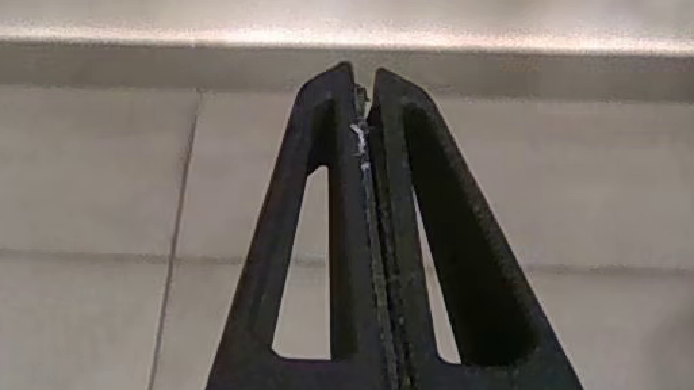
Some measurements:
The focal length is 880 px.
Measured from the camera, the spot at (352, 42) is 989 mm away.
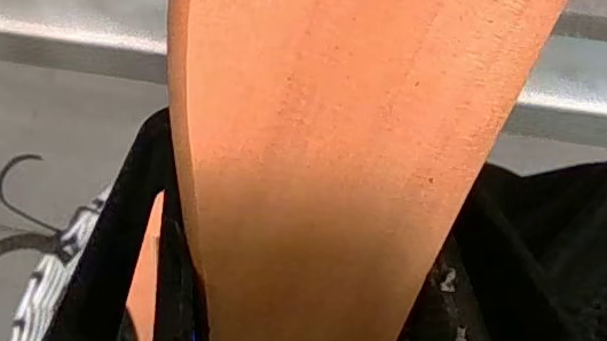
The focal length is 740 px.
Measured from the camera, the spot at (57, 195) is 920 mm away.
